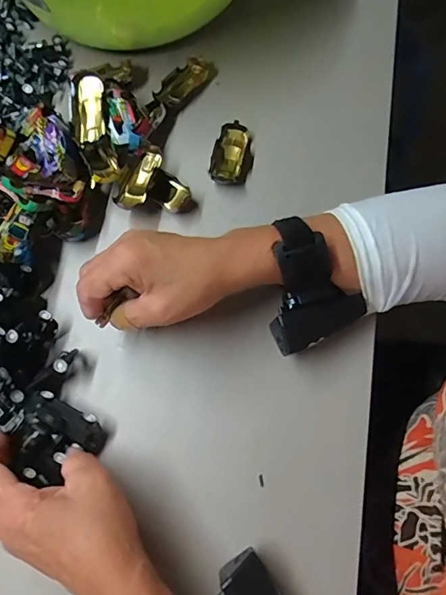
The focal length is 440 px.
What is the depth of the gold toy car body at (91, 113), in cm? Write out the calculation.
Endpoints: (87, 72), (90, 143)
Physical size ≈ 6.5 cm
Size in the image = √((90 − 87)² + (143 − 72)²) = 71 px
Depth = focal length × physical size / size in the image = 440 × 6.5 / 71 = 40.3 cm
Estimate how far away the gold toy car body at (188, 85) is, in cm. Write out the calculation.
Endpoints: (158, 101), (209, 62)
Physical size ≈ 6.6 cm
Size in the image = √((209 − 158)² + (101 − 62)²) = 64 px
Depth = focal length × physical size / size in the image = 440 × 6.6 / 64 = 45.4 cm
